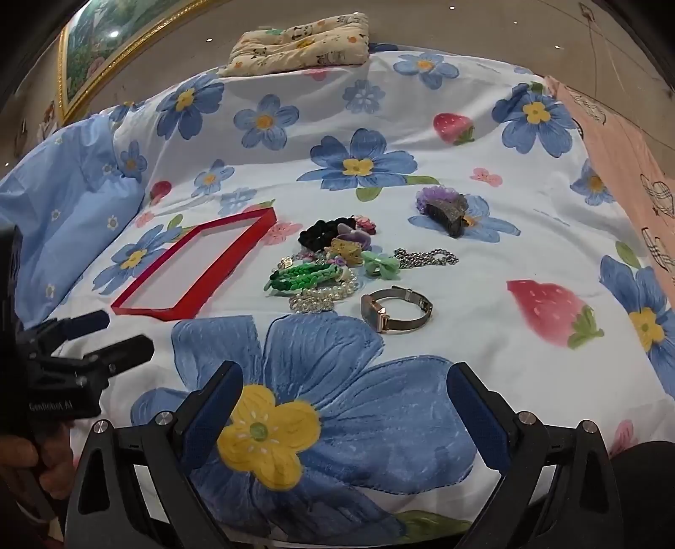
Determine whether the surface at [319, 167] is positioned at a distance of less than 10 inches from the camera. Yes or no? No
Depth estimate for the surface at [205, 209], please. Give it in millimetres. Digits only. 600
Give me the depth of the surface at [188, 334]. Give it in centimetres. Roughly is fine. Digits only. 22
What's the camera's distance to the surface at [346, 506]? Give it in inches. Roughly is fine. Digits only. 5
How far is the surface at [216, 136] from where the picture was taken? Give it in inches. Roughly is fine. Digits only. 23
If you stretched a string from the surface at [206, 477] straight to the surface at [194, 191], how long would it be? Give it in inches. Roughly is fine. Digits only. 30
